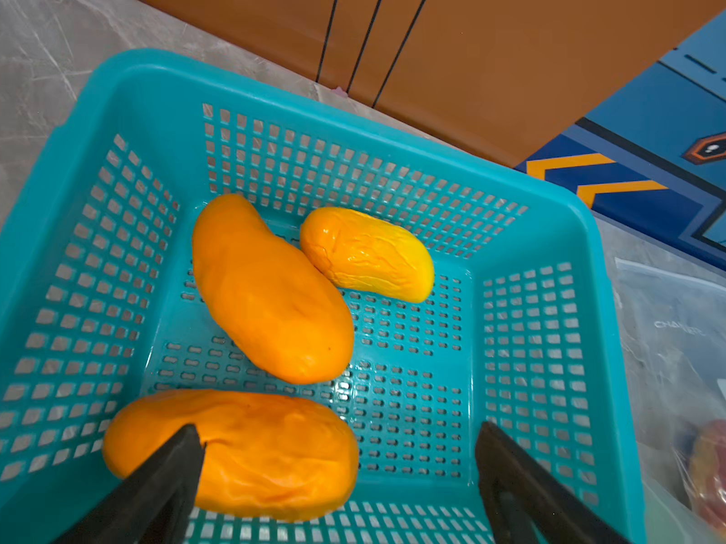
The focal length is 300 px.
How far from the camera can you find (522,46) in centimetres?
28.5

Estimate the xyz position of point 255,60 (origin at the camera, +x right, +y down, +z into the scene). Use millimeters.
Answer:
(-115, -211, 312)

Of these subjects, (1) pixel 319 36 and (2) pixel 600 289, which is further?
(1) pixel 319 36

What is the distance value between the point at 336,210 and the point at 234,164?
8.2 cm

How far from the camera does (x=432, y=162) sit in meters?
0.217

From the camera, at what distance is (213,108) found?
182mm

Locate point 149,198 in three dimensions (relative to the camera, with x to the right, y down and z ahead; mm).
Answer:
(-148, -48, 199)

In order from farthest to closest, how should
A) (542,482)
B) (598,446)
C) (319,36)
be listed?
(319,36) > (598,446) > (542,482)

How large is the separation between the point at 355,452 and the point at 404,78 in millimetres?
338

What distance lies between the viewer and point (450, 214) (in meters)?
0.262

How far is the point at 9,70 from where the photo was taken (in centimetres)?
22.7

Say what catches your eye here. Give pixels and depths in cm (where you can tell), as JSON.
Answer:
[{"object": "teal perforated plastic basket", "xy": [385, 125]}, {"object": "orange mango", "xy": [240, 451], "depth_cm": 16.2}]

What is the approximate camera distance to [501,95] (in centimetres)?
33.2

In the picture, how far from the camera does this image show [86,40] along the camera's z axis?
255 mm

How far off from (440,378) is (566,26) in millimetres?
302

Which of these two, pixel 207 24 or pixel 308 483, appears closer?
pixel 308 483

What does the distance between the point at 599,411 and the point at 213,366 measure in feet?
0.888

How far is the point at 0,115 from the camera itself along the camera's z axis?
0.710 feet
